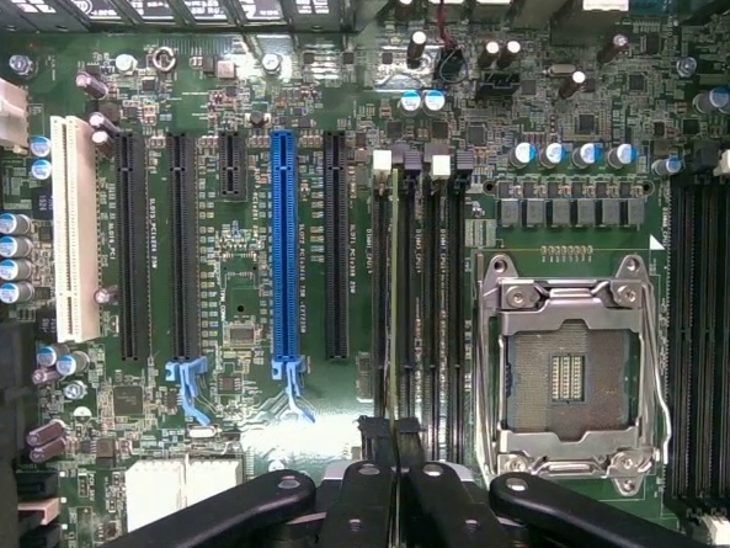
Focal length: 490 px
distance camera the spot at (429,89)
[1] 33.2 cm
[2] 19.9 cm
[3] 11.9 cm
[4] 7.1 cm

2

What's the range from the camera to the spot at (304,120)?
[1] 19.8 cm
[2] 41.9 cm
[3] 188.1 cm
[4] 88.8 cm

1

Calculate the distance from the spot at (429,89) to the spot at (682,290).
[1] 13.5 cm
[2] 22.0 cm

1

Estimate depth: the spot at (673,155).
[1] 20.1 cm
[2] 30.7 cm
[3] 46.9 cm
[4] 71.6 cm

1

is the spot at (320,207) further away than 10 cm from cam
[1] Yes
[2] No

1

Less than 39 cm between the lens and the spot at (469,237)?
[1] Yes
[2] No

1

